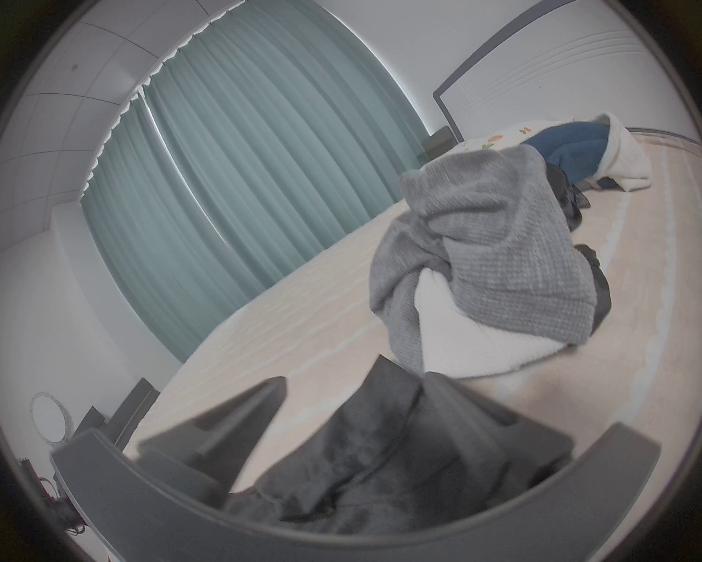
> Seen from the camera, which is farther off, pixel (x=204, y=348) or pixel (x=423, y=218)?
pixel (x=204, y=348)
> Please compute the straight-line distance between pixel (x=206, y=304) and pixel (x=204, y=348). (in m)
0.913
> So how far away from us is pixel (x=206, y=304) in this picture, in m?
1.481
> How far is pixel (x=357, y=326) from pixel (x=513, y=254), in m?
0.205
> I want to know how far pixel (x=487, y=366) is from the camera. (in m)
0.092
